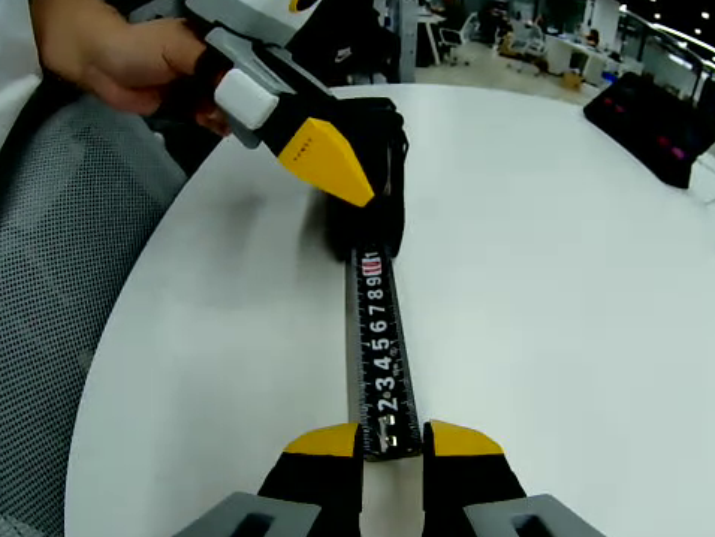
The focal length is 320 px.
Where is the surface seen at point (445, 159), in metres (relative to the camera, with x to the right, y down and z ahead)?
(0.087, -0.111, 0.300)

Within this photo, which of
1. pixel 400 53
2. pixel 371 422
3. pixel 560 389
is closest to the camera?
pixel 371 422

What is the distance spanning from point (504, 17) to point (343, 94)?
5164 mm

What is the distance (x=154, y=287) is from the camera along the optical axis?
206mm

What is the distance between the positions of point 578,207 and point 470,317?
0.173m

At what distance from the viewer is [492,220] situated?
9.09 inches

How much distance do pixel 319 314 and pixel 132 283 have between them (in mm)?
166

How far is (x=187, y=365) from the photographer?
6.35 inches

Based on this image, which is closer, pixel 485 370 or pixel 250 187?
pixel 485 370

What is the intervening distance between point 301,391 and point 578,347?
0.157m

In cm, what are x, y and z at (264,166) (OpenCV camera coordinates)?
(-10.1, -10.6, 31.4)

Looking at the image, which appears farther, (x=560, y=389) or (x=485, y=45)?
(x=485, y=45)

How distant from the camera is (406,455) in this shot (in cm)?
10.7

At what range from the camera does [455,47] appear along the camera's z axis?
347.7cm

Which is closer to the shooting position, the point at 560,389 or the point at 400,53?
the point at 560,389

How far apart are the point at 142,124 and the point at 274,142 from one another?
24.5 cm

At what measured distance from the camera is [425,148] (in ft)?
1.039

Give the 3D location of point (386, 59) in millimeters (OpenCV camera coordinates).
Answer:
(80, -712, 907)

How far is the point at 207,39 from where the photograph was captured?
0.131 m

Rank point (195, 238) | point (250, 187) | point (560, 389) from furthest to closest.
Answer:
point (250, 187)
point (195, 238)
point (560, 389)

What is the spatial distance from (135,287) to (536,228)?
322 mm

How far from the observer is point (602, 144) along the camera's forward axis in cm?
33.6

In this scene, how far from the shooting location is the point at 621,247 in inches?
7.84
